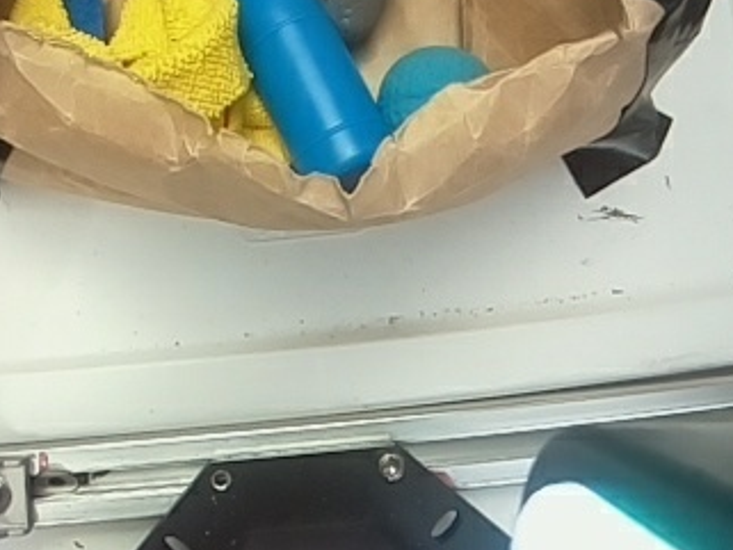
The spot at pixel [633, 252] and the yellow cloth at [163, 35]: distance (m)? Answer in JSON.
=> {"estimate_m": 0.184}
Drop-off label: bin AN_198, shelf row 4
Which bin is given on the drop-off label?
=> Bin AN_198
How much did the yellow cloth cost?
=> I can't tell what the cloth cost from a photo.
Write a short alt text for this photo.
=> A brown paper bag holding various colourful items sits on a scuffed white surface.
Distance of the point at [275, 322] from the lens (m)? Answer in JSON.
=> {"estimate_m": 0.270}
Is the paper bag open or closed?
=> Open at the top
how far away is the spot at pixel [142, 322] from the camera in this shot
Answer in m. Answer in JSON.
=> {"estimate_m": 0.264}
